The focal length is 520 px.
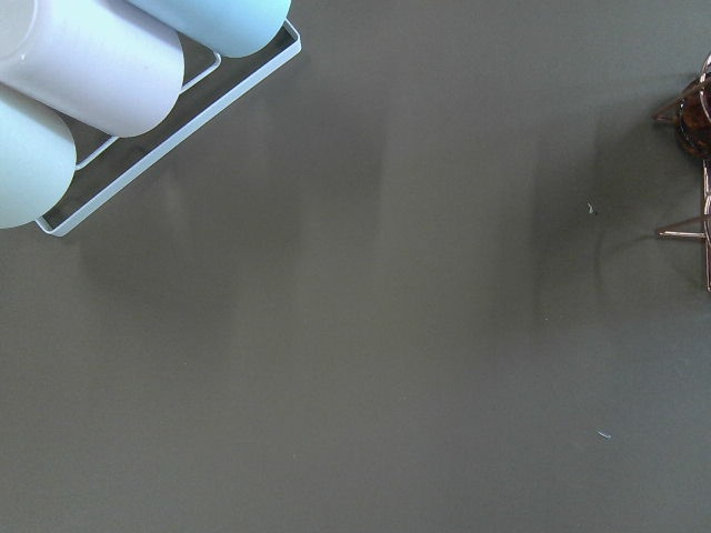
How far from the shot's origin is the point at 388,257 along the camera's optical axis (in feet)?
1.228

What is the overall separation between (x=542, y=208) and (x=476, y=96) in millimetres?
98

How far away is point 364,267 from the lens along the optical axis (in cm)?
37.3

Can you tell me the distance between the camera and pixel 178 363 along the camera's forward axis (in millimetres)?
361

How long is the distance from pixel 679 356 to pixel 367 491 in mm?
246

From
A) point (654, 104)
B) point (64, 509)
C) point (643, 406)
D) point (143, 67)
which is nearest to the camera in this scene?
point (143, 67)

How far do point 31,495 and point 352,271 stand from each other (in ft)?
0.874

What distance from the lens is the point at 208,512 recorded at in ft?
1.153

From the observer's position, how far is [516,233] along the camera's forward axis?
1.246 feet

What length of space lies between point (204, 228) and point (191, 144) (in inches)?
2.47

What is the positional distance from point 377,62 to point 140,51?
186 mm

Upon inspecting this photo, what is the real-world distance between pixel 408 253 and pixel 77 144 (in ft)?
0.817

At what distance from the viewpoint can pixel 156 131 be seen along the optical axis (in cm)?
37.5

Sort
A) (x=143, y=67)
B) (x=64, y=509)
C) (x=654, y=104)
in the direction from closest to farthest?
(x=143, y=67)
(x=64, y=509)
(x=654, y=104)

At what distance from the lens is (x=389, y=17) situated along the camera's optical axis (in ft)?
1.290

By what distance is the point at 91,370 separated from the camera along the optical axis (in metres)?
0.358

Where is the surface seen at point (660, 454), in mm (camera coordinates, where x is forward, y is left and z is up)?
(368, -218, -133)

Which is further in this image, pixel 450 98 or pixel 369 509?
pixel 450 98

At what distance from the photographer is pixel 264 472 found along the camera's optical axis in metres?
0.356

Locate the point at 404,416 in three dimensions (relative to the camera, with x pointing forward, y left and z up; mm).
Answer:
(363, -34, -104)

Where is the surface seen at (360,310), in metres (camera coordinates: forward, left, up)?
(0.370, -0.003, -0.029)

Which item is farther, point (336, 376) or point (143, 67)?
point (336, 376)

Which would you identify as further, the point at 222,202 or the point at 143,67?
the point at 222,202
